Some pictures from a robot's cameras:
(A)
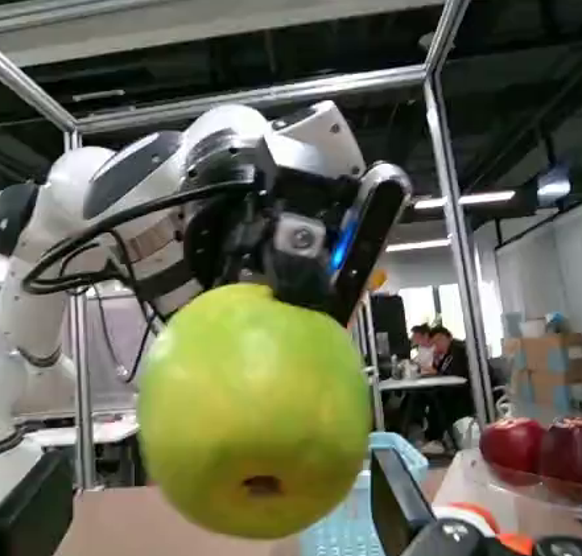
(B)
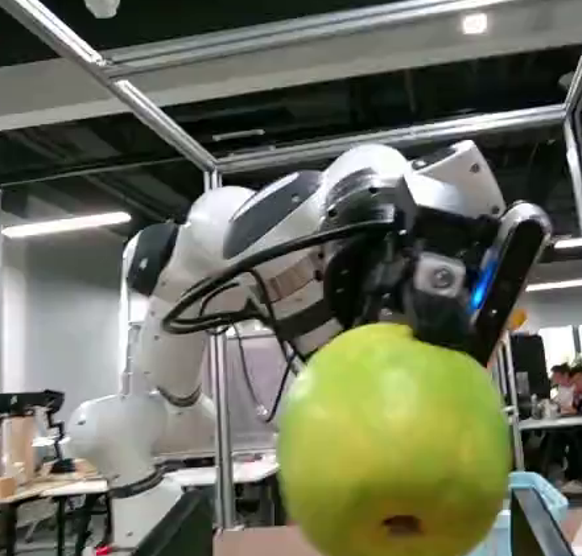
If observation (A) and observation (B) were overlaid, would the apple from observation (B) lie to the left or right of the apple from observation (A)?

Right.

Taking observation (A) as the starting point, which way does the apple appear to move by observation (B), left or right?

Right.

